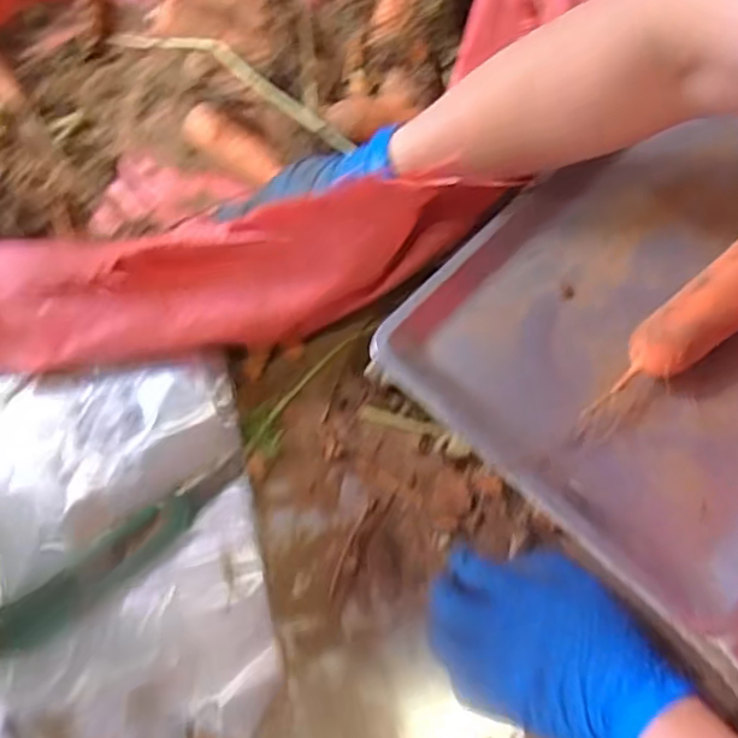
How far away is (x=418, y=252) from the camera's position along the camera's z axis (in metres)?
0.52

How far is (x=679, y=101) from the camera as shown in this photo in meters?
0.37

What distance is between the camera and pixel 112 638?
472 millimetres

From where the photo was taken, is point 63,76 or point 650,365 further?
point 63,76

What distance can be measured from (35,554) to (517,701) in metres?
0.32

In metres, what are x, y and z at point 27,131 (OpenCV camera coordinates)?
(-0.313, -0.219, 0.656)

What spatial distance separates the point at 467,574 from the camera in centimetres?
44.3

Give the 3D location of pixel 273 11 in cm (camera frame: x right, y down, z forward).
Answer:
(-8.7, -33.2, 64.8)

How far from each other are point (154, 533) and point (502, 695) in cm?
24.6

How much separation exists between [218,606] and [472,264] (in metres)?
0.27

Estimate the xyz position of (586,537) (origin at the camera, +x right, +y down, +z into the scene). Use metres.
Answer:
(0.116, 0.088, 0.381)

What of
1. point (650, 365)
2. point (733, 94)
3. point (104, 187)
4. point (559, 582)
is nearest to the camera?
point (733, 94)

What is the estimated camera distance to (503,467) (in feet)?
1.33

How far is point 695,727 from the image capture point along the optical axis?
362 mm

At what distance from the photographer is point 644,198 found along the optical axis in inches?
18.45

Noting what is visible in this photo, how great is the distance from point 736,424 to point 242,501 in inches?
12.45

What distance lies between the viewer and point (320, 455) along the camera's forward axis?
20.28 inches

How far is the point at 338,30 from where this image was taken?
64.4 centimetres

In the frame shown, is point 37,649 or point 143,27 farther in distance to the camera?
point 143,27

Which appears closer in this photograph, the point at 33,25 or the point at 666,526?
the point at 666,526

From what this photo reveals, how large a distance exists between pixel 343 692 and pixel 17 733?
0.20 m

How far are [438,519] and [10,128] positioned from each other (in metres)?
0.52

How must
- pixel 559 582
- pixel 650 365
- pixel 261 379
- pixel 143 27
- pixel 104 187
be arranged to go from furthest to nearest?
pixel 143 27
pixel 104 187
pixel 261 379
pixel 559 582
pixel 650 365
